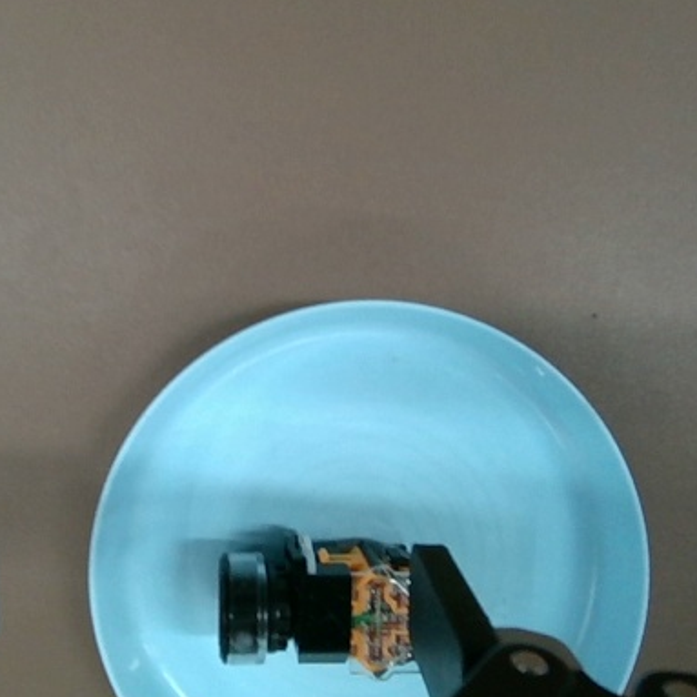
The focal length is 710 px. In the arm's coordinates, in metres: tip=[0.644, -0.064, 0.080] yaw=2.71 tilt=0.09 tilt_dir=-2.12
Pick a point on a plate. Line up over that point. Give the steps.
Plate: pixel (386, 397)
Spot straight below the gripper: (214, 493)
Gap right in the picture ~ 0.060 m
Gap up in the picture ~ 0.033 m
Picture right, in the arm's axes = (cos(yaw), sin(yaw)) = (cos(2.71), sin(2.71)) = (-0.908, 0.418)
Picture up, in the arm's axes = (-sin(yaw), cos(yaw)) = (-0.418, -0.908)
Move = gap right * picture right + gap up * picture up = 0.060 * (-0.908, 0.418) + 0.033 * (-0.418, -0.908) = (-0.068, -0.005) m
Goal = tip + move = (0.644, -0.064) + (-0.068, -0.005) = (0.576, -0.069) m
Length of the move = sqrt((-0.068)**2 + (-0.005)**2) = 0.068 m
Lined up before moving (within 0.02 m)? 0.068 >= 0.02, so no
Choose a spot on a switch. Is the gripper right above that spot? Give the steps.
Switch: pixel (323, 606)
Spot straight below the gripper: (214, 493)
Gap right in the picture ~ 0.035 m
Gap up in the picture ~ -0.030 m
Picture right, in the arm's axes = (cos(yaw), sin(yaw)) = (cos(2.71), sin(2.71)) = (-0.908, 0.418)
Picture up, in the arm's axes = (-sin(yaw), cos(yaw)) = (-0.418, -0.908)
Move = gap right * picture right + gap up * picture up = 0.035 * (-0.908, 0.418) + (-0.030) * (-0.418, -0.908) = (-0.019, 0.042) m
Goal = tip + move = (0.644, -0.064) + (-0.019, 0.042) = (0.625, -0.022) m
Length of the move = sqrt((-0.019)**2 + 0.042**2) = 0.046 m
Lined up (within 0.02 m)? 0.046 >= 0.02, so no
